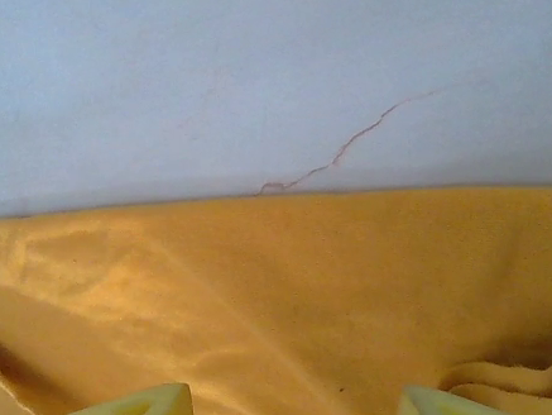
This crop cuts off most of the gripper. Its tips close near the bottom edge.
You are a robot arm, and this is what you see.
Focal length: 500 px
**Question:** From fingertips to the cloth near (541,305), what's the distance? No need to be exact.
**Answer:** 0.07 metres.

